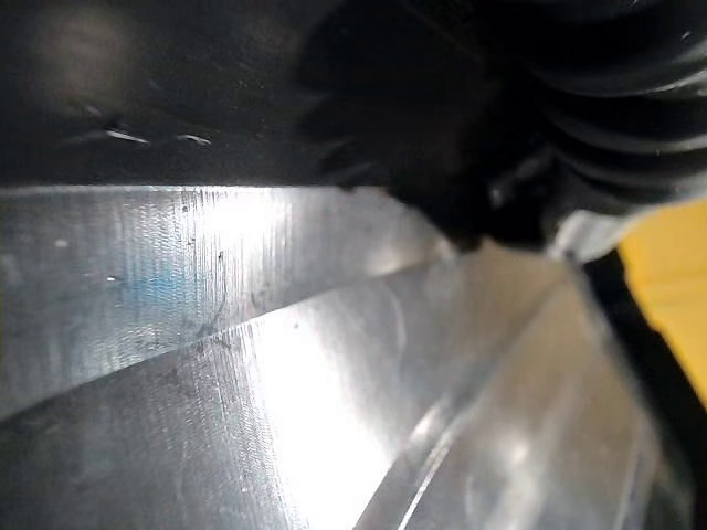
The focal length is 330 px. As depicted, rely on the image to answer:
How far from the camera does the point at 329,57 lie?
5.6cm

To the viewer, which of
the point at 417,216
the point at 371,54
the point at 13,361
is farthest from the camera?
the point at 417,216

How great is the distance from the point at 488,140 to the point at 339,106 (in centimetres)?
4.5

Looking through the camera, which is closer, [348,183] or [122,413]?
[122,413]

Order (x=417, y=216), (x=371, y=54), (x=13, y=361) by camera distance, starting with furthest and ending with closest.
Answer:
1. (x=417, y=216)
2. (x=371, y=54)
3. (x=13, y=361)

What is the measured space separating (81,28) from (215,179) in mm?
23

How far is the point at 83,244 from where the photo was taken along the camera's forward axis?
44 millimetres

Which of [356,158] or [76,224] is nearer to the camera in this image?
[76,224]

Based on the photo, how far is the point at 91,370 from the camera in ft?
0.144

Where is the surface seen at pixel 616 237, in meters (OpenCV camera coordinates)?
(0.059, -0.009, 0.079)

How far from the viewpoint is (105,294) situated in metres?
0.045

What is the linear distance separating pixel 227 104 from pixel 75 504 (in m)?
0.058

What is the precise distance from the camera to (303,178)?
6.6 centimetres

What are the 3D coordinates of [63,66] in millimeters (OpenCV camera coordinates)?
(-36, -24, 39)

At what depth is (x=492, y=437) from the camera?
0.324ft

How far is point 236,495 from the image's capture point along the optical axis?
2.17 inches

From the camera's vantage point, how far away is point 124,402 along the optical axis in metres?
0.046

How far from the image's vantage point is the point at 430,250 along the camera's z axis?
0.318 feet

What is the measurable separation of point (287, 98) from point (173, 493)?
0.064m

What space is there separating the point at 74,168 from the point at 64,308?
0.018 metres

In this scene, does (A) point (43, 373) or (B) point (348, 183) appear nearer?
(A) point (43, 373)

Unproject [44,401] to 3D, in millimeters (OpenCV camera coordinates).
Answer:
(-40, 16, 41)
